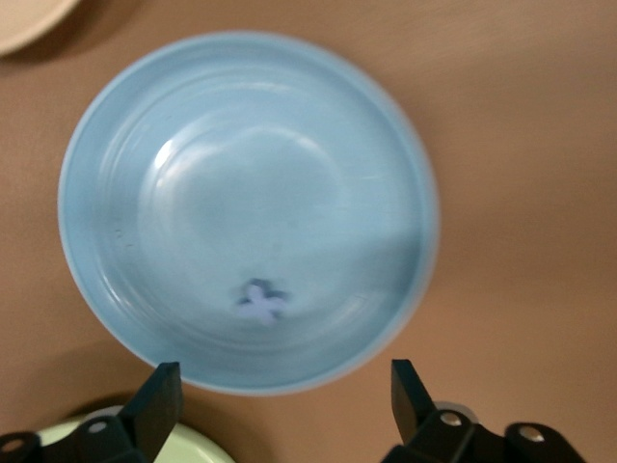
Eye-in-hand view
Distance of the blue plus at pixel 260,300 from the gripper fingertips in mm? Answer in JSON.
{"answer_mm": 71}

